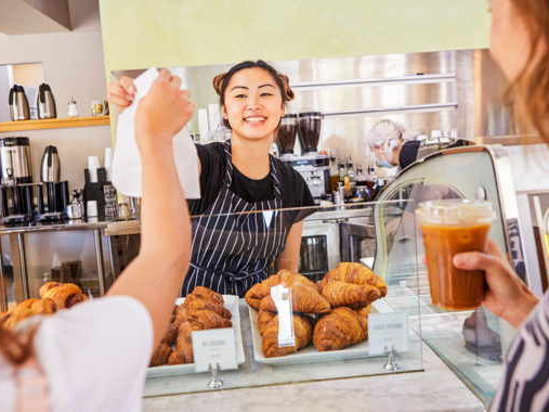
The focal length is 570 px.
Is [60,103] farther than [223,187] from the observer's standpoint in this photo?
Yes

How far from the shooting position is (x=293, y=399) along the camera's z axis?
121 cm

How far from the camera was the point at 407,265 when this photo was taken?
1.40 meters

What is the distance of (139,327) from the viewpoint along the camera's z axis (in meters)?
0.60

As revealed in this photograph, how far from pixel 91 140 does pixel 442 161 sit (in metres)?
4.65

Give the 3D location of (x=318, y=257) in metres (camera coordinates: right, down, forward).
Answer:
(0.11, 0.12, 1.36)

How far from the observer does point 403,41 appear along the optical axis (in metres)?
4.47

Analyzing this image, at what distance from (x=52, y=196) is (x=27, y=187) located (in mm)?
226

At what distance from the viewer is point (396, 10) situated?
442 centimetres

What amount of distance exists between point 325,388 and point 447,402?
26 cm

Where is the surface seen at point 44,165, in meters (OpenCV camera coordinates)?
(-2.07, -0.37, 5.08)

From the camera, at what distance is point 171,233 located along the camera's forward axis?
81 cm

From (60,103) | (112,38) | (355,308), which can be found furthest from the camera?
(60,103)

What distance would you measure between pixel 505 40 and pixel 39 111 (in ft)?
17.4

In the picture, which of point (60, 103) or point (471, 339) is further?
point (60, 103)

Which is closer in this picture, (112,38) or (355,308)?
(355,308)

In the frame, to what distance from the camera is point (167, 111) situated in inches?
36.4

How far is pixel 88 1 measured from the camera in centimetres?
586

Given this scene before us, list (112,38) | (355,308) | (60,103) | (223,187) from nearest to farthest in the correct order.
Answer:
(355,308) < (223,187) < (112,38) < (60,103)

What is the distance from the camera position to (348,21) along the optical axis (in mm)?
4402

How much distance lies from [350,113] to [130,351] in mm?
4322

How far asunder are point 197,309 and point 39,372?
2.65ft

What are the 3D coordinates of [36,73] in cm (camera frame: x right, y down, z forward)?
(-317, -176, 752)
